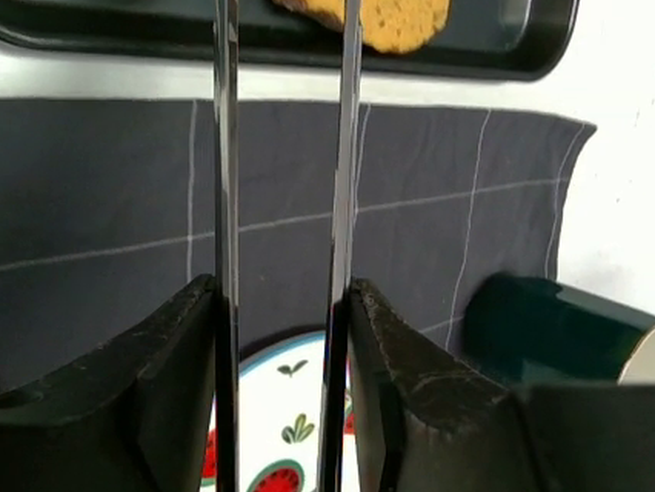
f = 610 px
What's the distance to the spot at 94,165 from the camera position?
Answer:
Its depth is about 22.9 centimetres.
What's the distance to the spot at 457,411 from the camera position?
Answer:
Its depth is about 7.0 centimetres.
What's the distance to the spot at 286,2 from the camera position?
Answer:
Its depth is about 25.1 centimetres.
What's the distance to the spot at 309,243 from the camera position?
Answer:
Its depth is about 31.0 centimetres.
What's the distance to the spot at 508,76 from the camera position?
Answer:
Its depth is about 34.5 centimetres.
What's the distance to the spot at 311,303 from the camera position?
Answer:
Its depth is about 32.3 centimetres.
